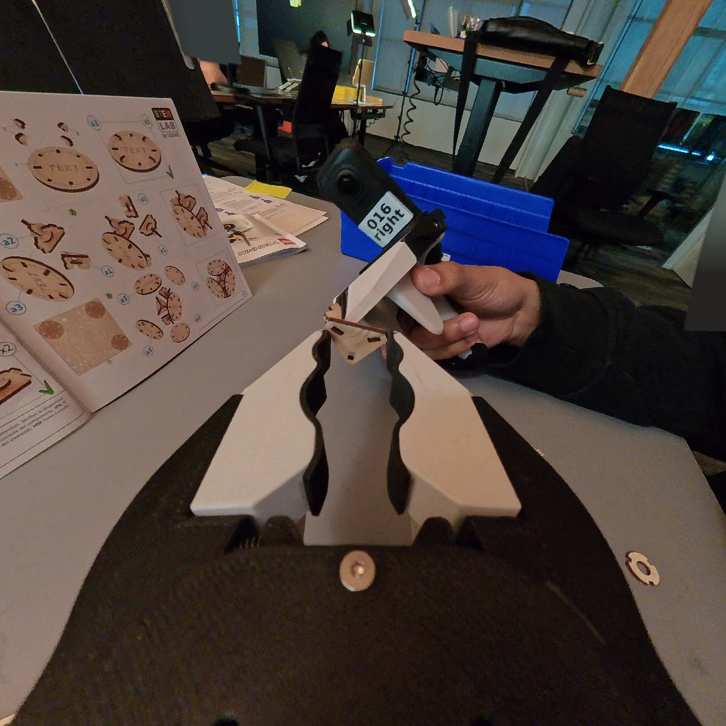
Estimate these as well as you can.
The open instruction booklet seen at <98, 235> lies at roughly 20 centimeters from the camera.
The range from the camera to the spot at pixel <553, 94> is 476 centimeters.
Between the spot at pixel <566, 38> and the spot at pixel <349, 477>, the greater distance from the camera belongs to the spot at pixel <566, 38>.
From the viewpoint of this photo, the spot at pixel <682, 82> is 382 centimeters away.
